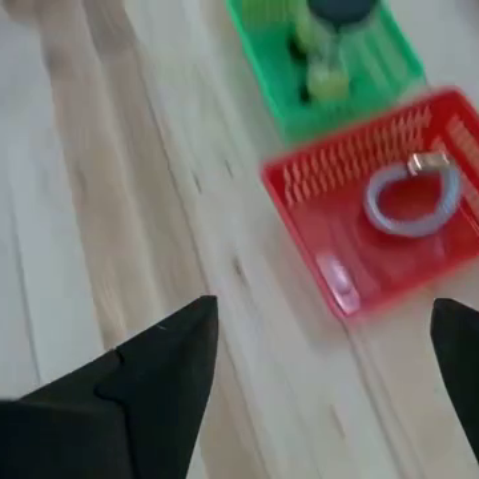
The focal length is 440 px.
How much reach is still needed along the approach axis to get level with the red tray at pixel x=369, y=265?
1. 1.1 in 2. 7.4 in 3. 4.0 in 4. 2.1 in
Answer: 2
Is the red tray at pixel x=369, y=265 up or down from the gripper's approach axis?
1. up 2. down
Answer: 2
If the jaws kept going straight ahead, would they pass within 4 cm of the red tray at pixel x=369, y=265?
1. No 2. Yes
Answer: 1
